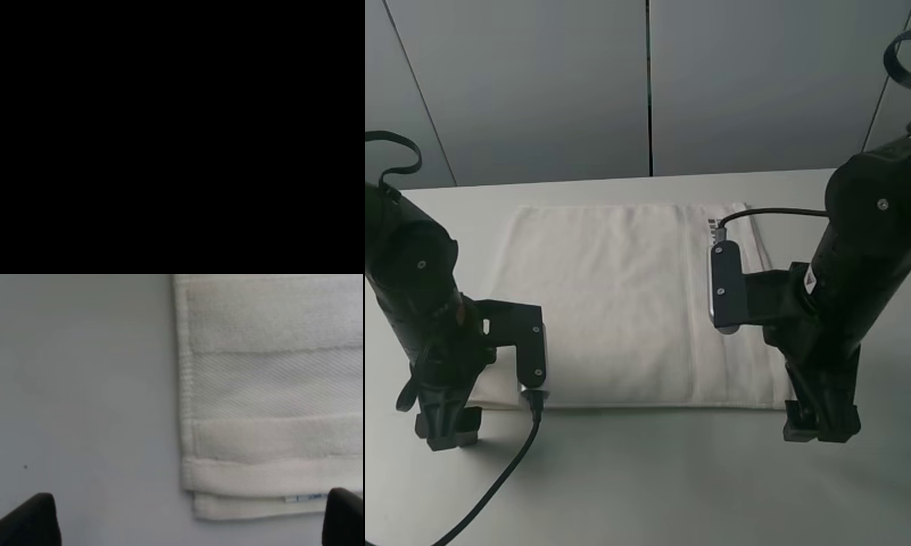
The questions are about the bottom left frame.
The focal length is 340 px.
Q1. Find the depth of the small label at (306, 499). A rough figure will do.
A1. 16 cm.

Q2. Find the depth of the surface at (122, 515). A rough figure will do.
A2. 17 cm.

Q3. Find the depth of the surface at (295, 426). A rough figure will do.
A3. 15 cm.

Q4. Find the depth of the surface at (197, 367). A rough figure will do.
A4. 15 cm.

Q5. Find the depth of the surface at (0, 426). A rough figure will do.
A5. 16 cm.

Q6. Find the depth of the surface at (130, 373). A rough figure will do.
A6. 15 cm.

